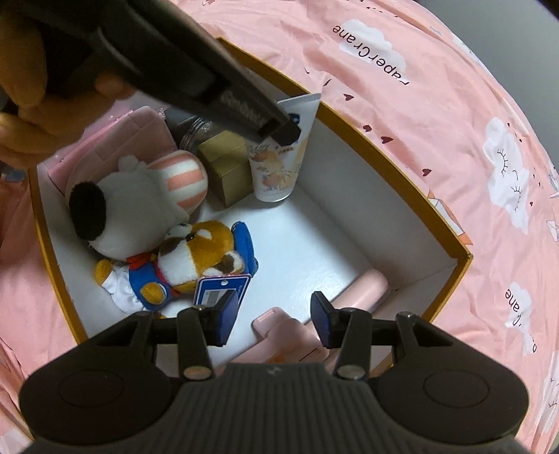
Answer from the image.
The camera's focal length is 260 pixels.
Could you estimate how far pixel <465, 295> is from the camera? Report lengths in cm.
23.6
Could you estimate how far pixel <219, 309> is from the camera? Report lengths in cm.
10.2
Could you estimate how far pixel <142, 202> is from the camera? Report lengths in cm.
16.2
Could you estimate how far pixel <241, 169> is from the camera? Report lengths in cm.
21.4
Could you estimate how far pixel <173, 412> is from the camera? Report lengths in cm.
4.0
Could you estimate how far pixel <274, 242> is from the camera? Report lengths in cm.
24.5
